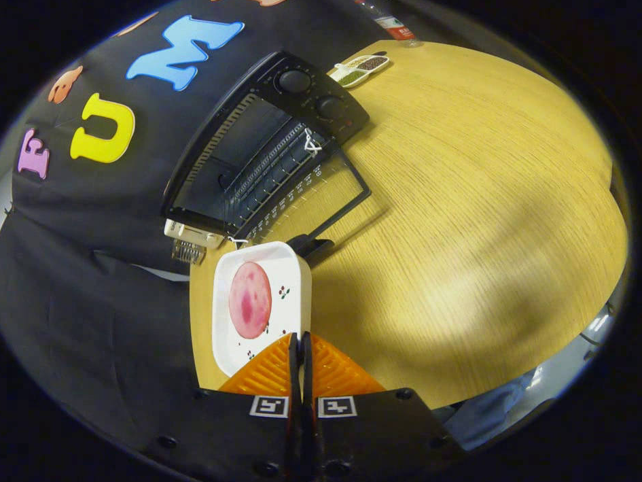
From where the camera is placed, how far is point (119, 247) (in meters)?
0.733

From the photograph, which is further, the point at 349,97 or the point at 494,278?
the point at 349,97

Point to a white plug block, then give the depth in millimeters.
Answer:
(192, 236), 476 millimeters

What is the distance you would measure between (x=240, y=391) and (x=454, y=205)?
23.3 cm

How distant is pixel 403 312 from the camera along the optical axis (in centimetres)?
19.5

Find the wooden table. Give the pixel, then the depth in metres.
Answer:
[463, 200], 0.182 metres

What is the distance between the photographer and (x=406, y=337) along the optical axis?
18.3 centimetres

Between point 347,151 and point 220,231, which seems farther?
point 220,231

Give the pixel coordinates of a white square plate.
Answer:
(287,283)

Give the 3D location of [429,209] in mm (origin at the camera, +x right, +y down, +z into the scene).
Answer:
(111, -37, 208)

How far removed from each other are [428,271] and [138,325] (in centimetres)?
95.7

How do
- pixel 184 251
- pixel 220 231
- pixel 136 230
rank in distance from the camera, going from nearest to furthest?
pixel 220 231 < pixel 184 251 < pixel 136 230

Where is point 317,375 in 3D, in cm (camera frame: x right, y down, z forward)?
(0.0, 7.4, 8.9)

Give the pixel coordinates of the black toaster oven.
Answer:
(246, 154)

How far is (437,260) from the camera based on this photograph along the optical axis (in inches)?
7.41

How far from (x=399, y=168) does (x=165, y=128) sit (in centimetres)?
71.7

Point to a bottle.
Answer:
(393, 24)

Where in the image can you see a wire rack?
(267, 170)

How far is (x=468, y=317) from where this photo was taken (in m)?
0.151

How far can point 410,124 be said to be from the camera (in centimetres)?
24.4

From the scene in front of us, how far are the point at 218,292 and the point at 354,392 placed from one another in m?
0.197

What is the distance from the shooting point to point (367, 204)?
0.860 feet

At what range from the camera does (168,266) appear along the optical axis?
921 mm
